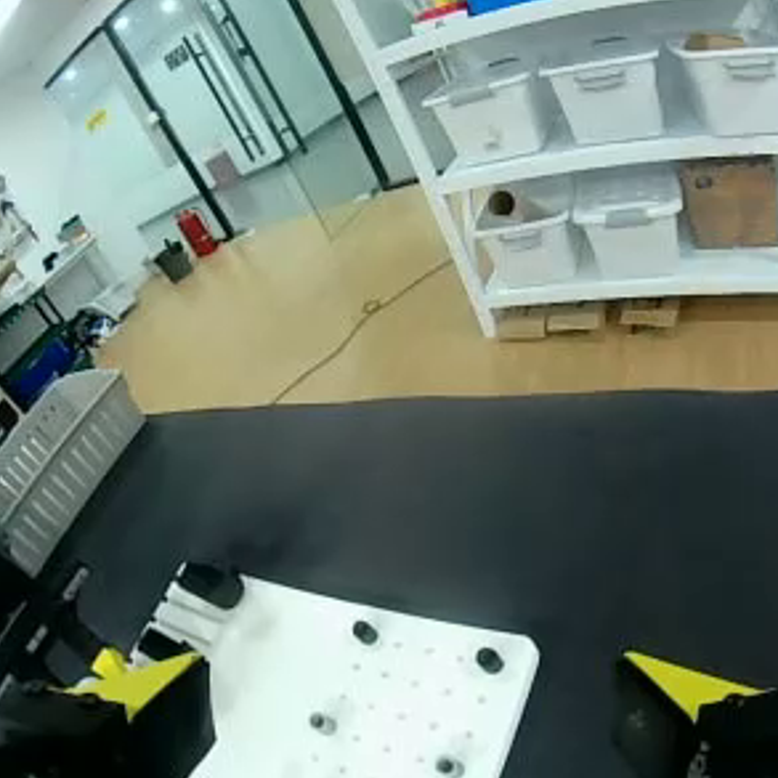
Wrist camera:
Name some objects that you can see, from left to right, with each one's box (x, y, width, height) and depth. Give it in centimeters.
white storage bin: [422, 58, 125, 104], 125.3 cm
white storage bin: [473, 181, 106, 106], 155.0 cm
brown cardboard box: [497, 308, 50, 32], 178.1 cm
white storage bin: [539, 35, 125, 108], 108.5 cm
brown cardboard box: [547, 303, 58, 32], 169.9 cm
white storage bin: [571, 165, 111, 114], 134.5 cm
brown cardboard box: [619, 297, 61, 32], 152.4 cm

